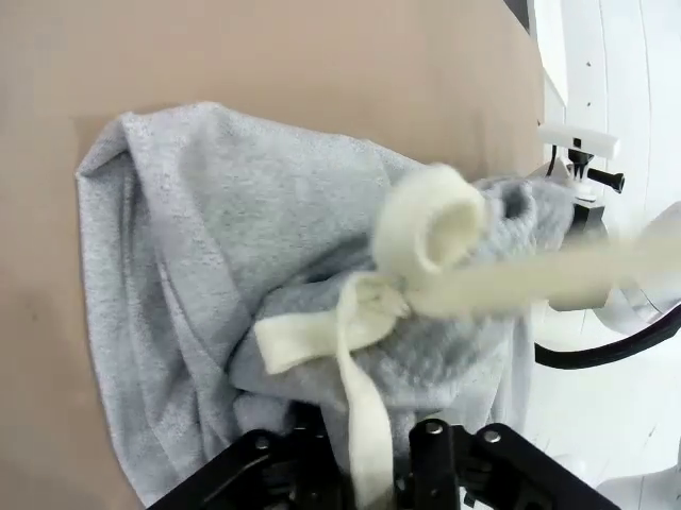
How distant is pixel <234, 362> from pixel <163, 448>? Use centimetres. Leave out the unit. 4.7
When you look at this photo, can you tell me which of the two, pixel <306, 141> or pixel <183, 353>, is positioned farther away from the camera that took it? pixel <306, 141>
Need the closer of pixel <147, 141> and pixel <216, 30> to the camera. pixel <147, 141>
